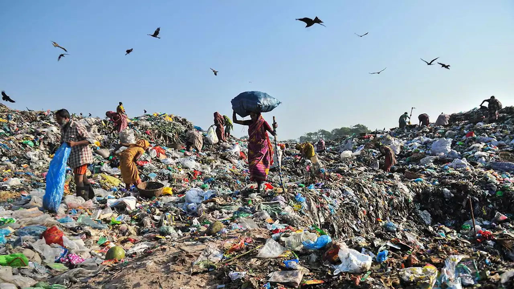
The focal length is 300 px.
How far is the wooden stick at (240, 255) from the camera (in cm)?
252.3
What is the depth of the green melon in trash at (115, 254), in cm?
294.3
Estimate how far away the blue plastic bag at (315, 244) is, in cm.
262.1
